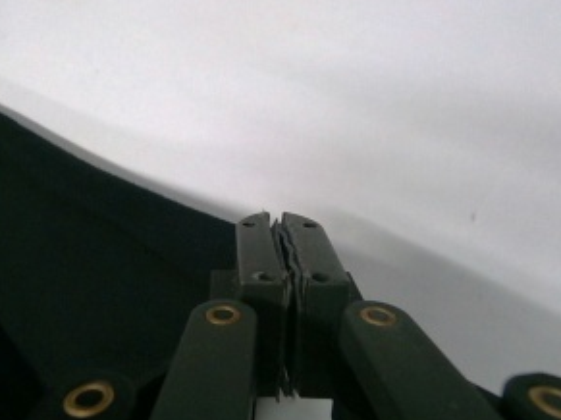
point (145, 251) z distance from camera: 16.1 cm
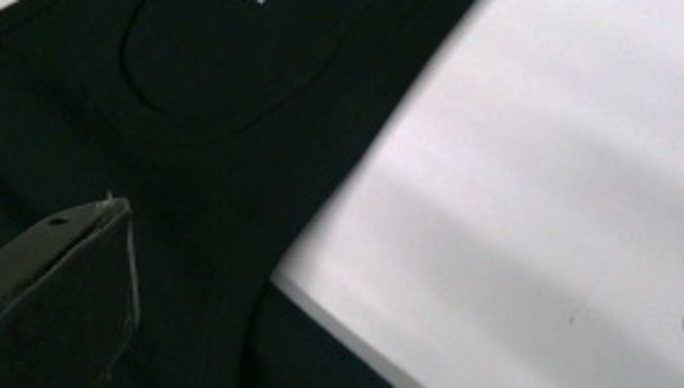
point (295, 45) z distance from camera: 24.8 cm
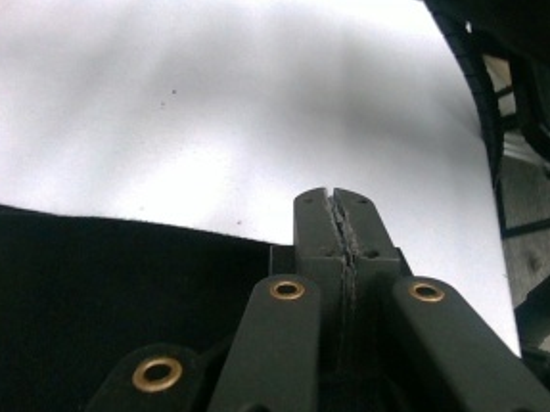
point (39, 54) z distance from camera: 19.3 cm
